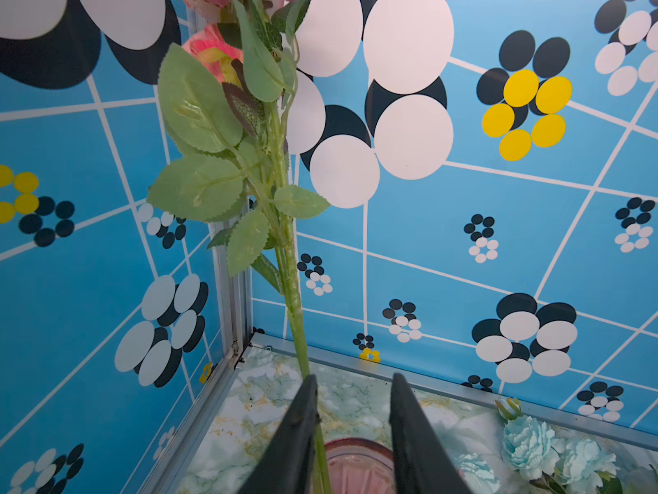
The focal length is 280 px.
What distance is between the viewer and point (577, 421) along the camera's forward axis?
0.453m

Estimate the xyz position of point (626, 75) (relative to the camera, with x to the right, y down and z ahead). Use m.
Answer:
(0.299, -0.162, 0.246)

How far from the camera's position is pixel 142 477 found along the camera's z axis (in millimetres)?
371

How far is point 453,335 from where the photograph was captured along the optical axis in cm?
45.0

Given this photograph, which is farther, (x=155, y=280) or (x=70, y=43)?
(x=155, y=280)

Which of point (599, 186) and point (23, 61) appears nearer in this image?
point (23, 61)

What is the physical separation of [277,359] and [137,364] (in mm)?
206

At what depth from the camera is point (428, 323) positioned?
0.449 m

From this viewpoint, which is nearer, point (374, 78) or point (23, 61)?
point (23, 61)

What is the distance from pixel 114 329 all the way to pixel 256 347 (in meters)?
0.252

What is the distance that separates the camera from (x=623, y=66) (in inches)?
9.59

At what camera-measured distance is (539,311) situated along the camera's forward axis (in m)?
0.397

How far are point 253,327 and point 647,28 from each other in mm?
626

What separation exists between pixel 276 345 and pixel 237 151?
16.74 inches

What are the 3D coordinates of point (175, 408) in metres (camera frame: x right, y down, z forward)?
(-0.208, 0.205, 0.406)

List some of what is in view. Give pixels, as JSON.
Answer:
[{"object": "stem", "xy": [291, 274]}]

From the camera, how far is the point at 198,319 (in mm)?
414

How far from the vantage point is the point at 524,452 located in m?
0.352
